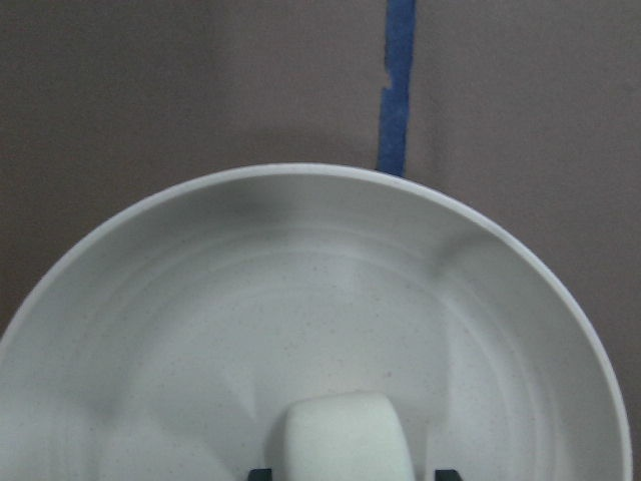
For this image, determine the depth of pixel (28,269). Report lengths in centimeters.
15.8cm.
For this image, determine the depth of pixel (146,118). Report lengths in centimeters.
15.5cm.
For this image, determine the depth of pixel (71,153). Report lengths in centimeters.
15.5cm.
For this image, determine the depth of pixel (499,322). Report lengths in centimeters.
15.4cm.
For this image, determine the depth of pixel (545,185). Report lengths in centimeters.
15.9cm.
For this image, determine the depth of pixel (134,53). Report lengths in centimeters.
15.3cm.
